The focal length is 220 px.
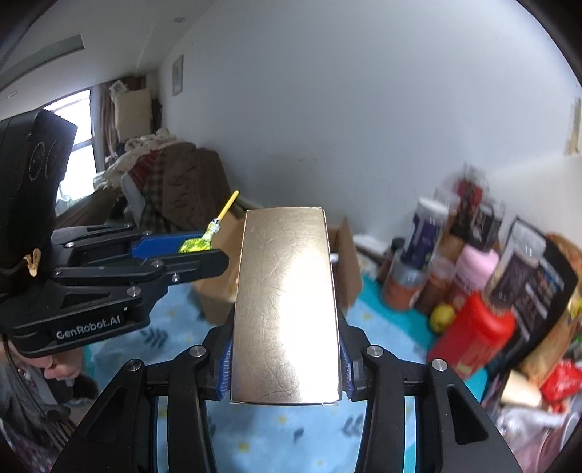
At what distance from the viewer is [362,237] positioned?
24.44 inches

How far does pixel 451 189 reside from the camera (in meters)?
0.406

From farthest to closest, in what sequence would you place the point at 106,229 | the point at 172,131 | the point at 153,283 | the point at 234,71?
the point at 172,131 → the point at 234,71 → the point at 106,229 → the point at 153,283

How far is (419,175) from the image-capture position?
18.09 inches

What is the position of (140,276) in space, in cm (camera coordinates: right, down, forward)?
(-7.1, 1.4, 9.1)

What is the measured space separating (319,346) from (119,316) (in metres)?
0.085

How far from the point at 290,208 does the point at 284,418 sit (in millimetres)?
278

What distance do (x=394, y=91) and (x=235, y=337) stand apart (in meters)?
0.611

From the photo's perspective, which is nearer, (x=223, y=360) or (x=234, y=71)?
(x=223, y=360)

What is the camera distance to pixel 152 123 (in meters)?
2.198

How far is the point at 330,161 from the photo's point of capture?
658 mm

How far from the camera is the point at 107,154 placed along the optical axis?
210.8 cm

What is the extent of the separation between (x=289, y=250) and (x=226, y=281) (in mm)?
377

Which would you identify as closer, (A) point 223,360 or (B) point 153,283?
(A) point 223,360

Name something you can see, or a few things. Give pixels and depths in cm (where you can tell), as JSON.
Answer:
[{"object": "lollipop", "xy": [195, 246]}, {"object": "yellow fruit", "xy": [442, 317], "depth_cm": 33.9}, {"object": "cardboard box", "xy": [215, 302], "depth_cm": 32.9}, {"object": "red canister", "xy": [473, 335]}, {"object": "flat gold box", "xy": [287, 302], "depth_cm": 9.4}]

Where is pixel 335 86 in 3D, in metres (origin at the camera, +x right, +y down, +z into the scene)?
(0.144, -0.482, 0.527)

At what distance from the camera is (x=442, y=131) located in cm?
36.8

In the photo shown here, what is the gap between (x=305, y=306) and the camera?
0.093 metres
